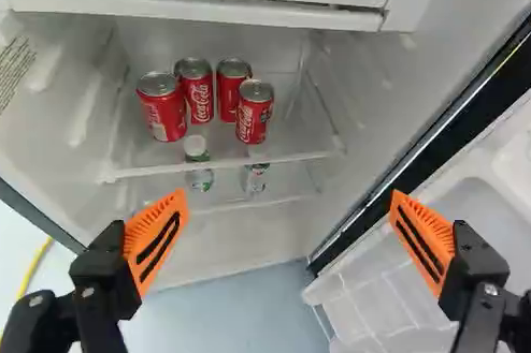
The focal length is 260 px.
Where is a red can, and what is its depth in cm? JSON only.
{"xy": [160, 91], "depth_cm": 35.1}
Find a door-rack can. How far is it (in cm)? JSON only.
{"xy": [233, 70], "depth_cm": 40.9}
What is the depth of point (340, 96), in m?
0.48
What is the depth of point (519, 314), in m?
0.10
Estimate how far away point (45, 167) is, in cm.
24.7
